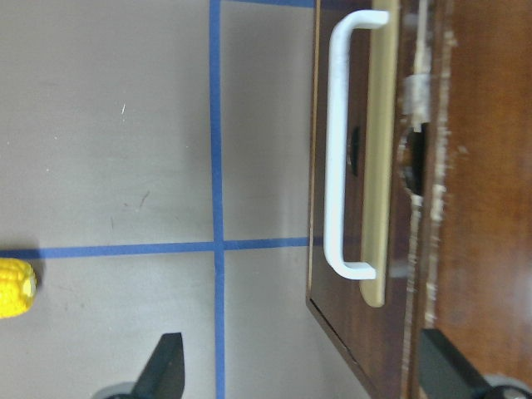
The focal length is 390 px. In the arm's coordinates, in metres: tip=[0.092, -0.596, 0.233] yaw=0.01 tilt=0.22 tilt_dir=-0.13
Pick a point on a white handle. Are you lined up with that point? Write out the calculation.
White handle: at (338, 150)
Going straight down, the gripper lands at: (230, 225)
Gap right in the image ≈ 0.051 m
Gap up in the image ≈ 0.076 m
Image right, in the arm's axes = (cos(yaw), sin(yaw)) = (cos(0.01), sin(0.01)) = (1.000, 0.010)
Image up, in the arm's axes = (-sin(yaw), cos(yaw)) = (-0.010, 1.000)
Move = gap right × image right + gap up × image up = 0.051 × (1.000, 0.010) + 0.076 × (-0.010, 1.000) = (0.050, 0.077) m
Target = tip + move = (0.092, -0.596) + (0.050, 0.077) = (0.142, -0.519) m
Distance to move = √(0.050² + 0.077²) = 0.092 m
Lined up (within 0.02 m)? 0.092 ≥ 0.02, so no
